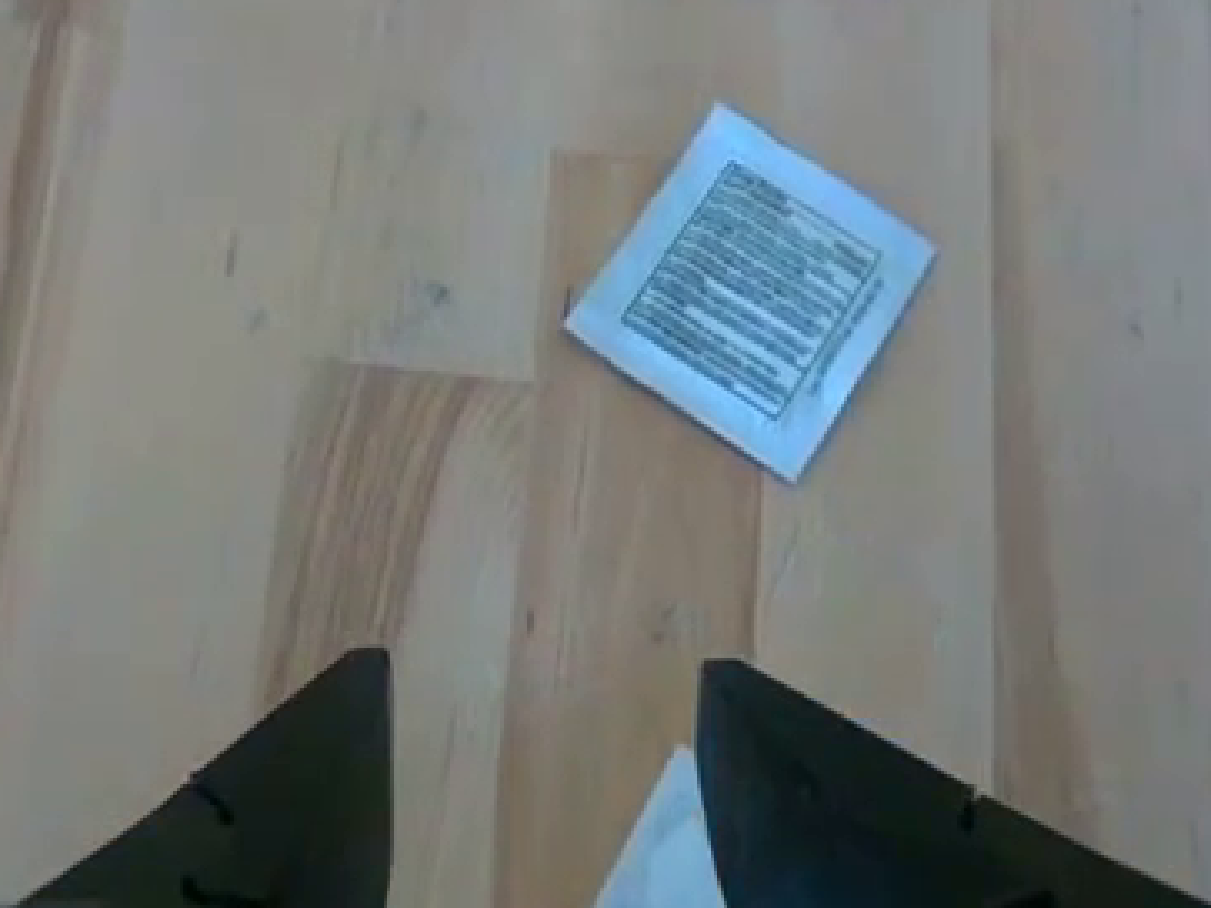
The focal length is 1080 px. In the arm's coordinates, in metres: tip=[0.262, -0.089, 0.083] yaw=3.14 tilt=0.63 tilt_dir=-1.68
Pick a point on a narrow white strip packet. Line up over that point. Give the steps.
Narrow white strip packet: at (668, 899)
Going straight down, the gripper lands at: (484, 749)
Gap right in the image ≈ 0.031 m
Gap up in the image ≈ -0.025 m
Image right, in the arm's axes = (cos(yaw), sin(yaw)) = (cos(3.14), sin(3.14)) = (-1.000, 0.002)
Image up, in the arm's axes = (-sin(yaw), cos(yaw)) = (-0.002, -1.000)
Move = gap right × image right + gap up × image up = 0.031 × (-1.000, 0.002) + (-0.025) × (-0.002, -1.000) = (-0.031, 0.025) m
Target = tip + move = (0.262, -0.089) + (-0.031, 0.025) = (0.231, -0.064) m
Length of the move = √((-0.031)² + 0.025²) = 0.040 m
Lined up already (within 0.02 m)? 0.040 ≥ 0.02, so no
